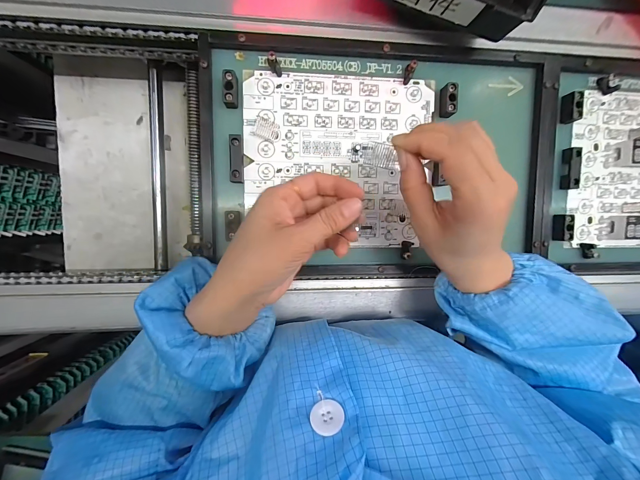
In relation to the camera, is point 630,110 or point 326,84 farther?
point 630,110

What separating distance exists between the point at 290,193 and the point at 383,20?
0.695 ft

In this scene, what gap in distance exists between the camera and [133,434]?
0.676 feet

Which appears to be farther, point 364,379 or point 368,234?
point 368,234

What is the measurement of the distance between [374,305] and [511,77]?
28.9 centimetres

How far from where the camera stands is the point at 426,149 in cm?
18.1

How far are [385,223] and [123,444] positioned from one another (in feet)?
0.94

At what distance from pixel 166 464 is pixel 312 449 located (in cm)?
12.8

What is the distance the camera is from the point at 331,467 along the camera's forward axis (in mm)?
137

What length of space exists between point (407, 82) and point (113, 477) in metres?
0.41

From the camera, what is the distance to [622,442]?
0.563ft

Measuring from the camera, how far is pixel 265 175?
28.0 cm

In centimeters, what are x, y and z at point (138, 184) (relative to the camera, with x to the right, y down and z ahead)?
(-24.7, -7.5, 37.2)

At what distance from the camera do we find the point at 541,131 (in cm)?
29.7

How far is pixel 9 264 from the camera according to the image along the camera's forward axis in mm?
802

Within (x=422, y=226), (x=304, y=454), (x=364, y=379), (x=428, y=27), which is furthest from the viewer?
(x=428, y=27)

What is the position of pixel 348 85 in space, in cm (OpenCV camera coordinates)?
(2.9, -15.8, 28.1)

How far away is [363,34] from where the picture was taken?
27.7cm

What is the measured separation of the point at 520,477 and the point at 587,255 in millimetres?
299

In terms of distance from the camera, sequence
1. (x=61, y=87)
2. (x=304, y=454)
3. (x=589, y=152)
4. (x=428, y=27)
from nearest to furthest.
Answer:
(x=304, y=454) < (x=428, y=27) < (x=589, y=152) < (x=61, y=87)

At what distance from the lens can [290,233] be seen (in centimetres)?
18.8

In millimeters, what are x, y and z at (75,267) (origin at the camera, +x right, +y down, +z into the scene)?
(-326, 37, 365)

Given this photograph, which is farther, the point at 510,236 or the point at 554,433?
the point at 510,236
